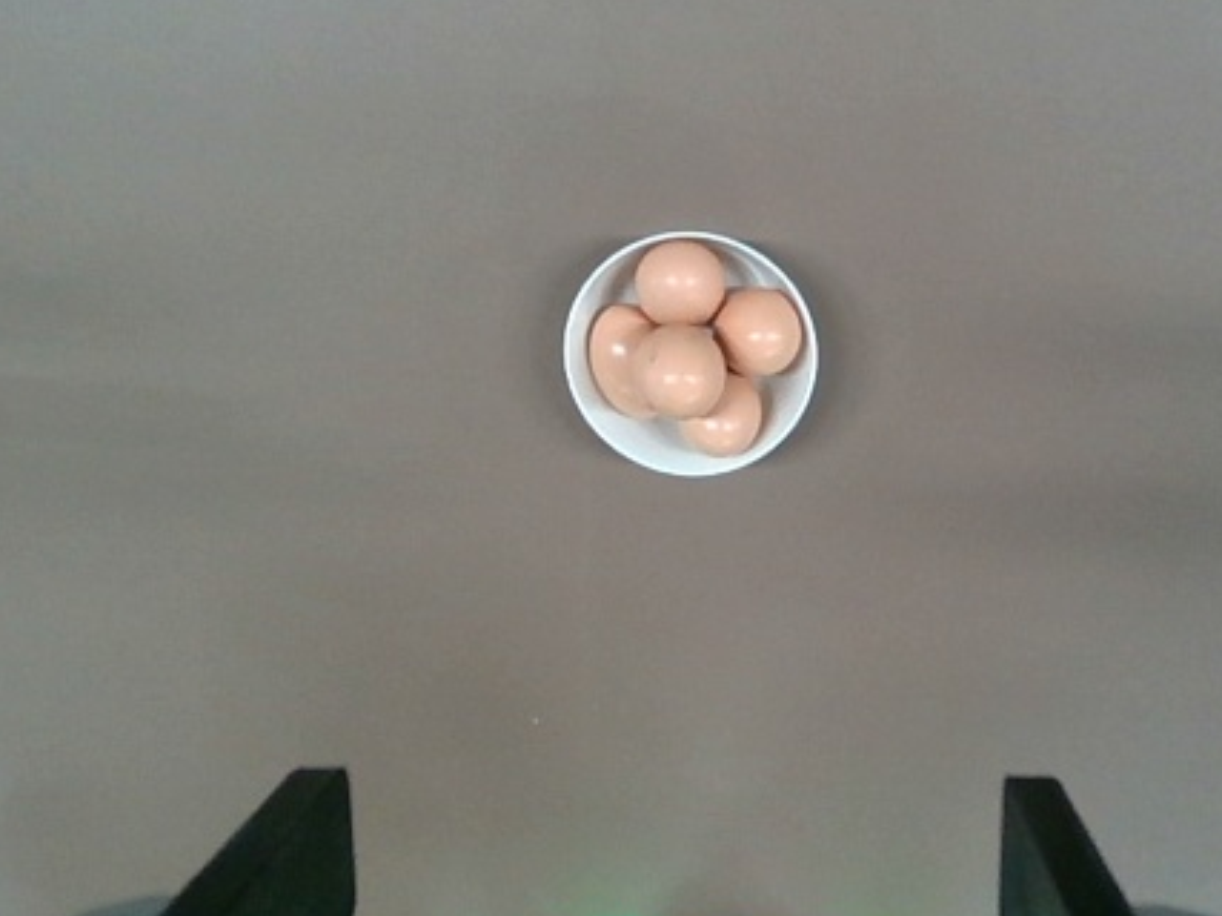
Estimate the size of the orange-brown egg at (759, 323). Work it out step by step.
Real size ≈ 3.9 cm
Edge pixels: (759, 290), (759, 373)
Apparent size = 373 − 290 = 83 px
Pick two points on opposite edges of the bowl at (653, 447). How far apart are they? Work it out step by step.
Real size ≈ 12.1 cm
Edge pixels: (565, 354), (817, 354)
Apparent size = 817 − 565 = 252 px
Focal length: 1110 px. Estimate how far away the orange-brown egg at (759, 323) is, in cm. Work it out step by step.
Depth = focal length × real size / apparent size = 1110 × 3.9 / 83 = 52.2 cm
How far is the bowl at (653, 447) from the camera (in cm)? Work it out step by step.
Depth = focal length × real size / apparent size = 1110 × 12.1 / 252 = 53.3 cm
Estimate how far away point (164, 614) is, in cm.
62.3
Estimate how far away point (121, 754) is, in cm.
65.4
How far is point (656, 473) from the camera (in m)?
0.59
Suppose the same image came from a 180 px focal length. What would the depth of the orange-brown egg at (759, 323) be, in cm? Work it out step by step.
Depth = focal length × real size / apparent size = 180 × 3.9 / 83 = 8.5 cm
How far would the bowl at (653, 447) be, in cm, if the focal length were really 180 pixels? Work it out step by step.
Depth = focal length × real size / apparent size = 180 × 12.1 / 252 = 8.6 cm
